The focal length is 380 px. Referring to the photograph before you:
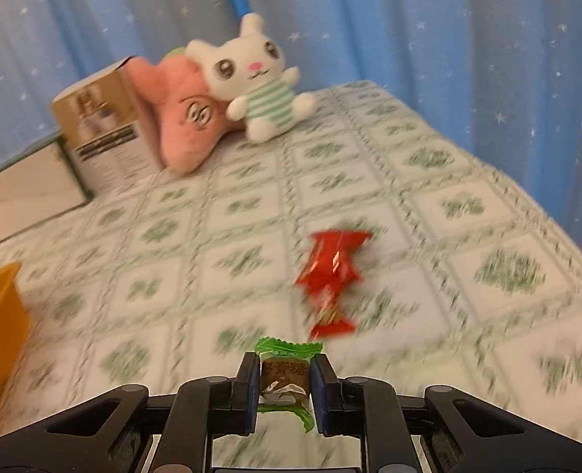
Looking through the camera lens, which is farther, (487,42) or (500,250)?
(487,42)

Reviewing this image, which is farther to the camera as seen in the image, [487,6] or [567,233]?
[567,233]

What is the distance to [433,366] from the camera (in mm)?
209

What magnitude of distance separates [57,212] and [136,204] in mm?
199

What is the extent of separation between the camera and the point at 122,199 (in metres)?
0.534

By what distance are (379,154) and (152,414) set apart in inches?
15.27

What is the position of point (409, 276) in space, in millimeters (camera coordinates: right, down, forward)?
(87, 28, 272)

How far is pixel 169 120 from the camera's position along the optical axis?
0.533 metres

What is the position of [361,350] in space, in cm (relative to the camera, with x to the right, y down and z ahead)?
(4.5, 7.1, 23.3)

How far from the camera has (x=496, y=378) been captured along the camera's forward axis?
0.617 ft

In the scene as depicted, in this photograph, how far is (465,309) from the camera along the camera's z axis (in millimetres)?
234

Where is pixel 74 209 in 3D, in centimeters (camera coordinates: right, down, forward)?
(-36.2, -5.2, 57.1)

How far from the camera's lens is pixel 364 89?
2.095 feet

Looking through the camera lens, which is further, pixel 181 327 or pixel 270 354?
pixel 181 327

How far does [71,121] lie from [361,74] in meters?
0.535

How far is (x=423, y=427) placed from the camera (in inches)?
3.15

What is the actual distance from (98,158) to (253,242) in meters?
0.361

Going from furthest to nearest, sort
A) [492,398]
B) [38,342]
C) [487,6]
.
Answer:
[487,6]
[38,342]
[492,398]

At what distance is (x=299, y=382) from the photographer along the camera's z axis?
0.398 ft

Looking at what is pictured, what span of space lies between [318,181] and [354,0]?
457 millimetres

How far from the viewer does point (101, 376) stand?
0.269 metres

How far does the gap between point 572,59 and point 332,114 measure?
577mm

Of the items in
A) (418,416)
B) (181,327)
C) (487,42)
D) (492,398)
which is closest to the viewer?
(418,416)
